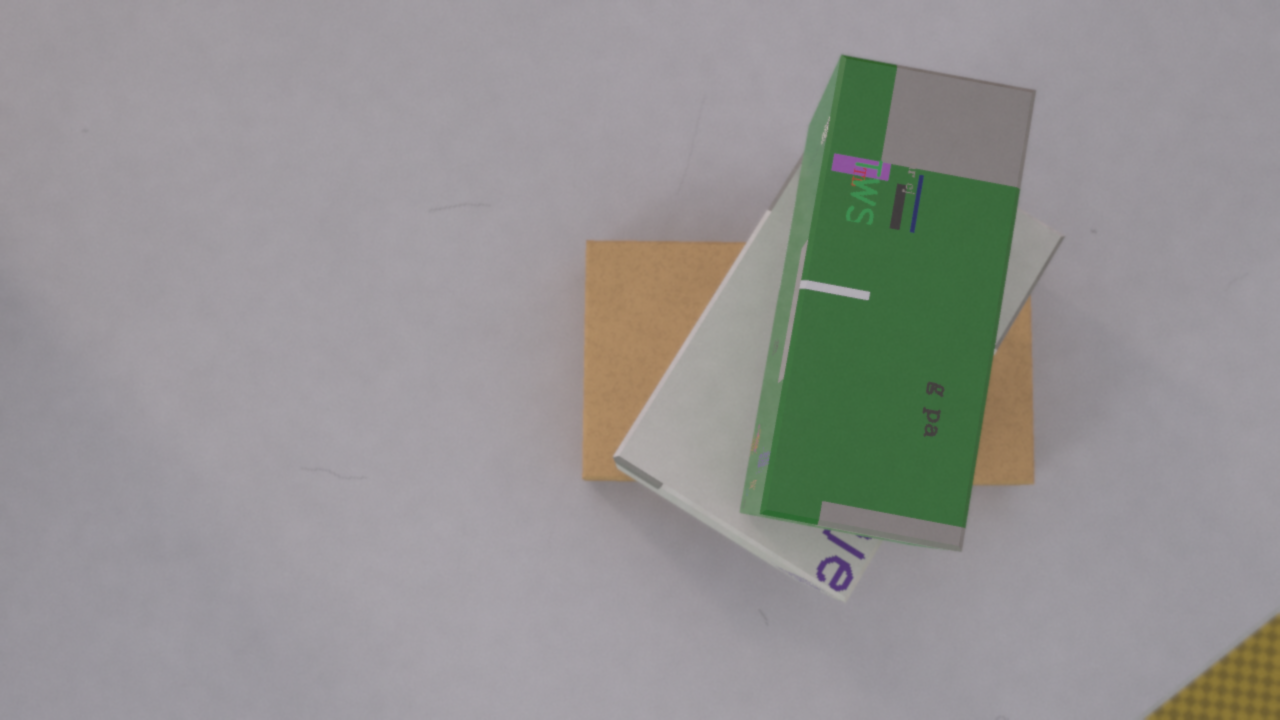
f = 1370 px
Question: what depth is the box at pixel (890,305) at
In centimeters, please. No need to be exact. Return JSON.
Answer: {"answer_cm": 20}

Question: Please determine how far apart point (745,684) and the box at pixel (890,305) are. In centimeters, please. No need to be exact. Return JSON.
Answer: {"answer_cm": 15}

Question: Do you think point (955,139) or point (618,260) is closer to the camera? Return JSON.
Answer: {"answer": "point (955,139)"}

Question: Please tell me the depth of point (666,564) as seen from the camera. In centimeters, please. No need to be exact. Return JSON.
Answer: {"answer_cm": 33}

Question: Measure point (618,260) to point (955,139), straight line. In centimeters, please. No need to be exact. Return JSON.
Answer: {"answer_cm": 12}

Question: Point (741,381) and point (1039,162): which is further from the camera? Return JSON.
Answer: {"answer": "point (1039,162)"}

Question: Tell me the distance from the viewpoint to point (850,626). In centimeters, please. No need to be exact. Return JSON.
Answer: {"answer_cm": 33}

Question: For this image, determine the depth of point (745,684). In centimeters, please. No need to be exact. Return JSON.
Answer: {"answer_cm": 32}

